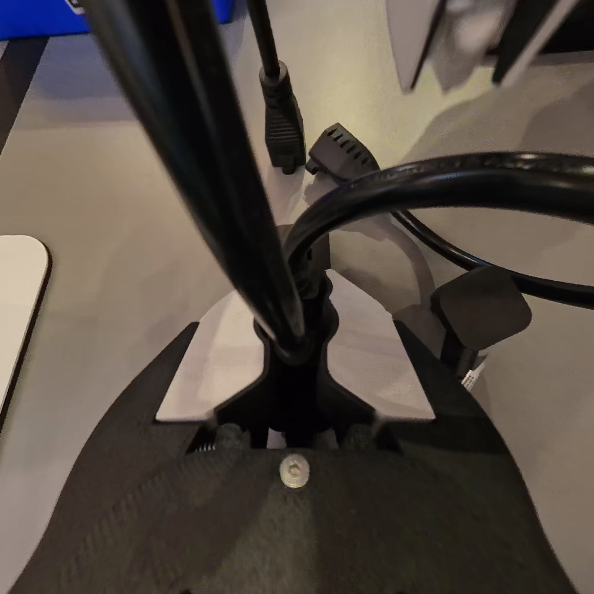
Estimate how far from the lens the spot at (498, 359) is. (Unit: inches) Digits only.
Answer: 5.8
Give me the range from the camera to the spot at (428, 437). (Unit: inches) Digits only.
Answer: 2.3
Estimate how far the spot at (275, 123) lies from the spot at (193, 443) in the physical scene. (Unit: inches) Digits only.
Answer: 7.0
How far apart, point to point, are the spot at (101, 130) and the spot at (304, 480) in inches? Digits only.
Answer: 12.3
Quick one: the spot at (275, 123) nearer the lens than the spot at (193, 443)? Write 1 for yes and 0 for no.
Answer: 0
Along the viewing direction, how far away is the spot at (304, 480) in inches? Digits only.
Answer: 1.9
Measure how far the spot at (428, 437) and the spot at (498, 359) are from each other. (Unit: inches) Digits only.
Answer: 5.0
